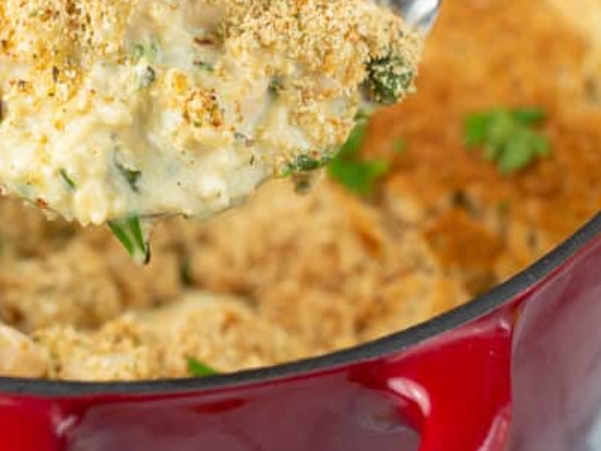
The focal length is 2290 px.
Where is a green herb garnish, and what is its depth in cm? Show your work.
Position in the image: (507, 136)
Edges: (463, 128), (547, 143)
Size in the image = sqrt((547 - 463)**2 + (143 - 128)**2) = 85 px
Actual size ~ 1.9 cm
Depth = focal length * actual size / size in the image = 2290 * 1.9 / 85 = 51.2 cm
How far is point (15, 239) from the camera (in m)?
0.49
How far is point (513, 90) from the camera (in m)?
0.52
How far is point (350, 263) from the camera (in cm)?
48.9
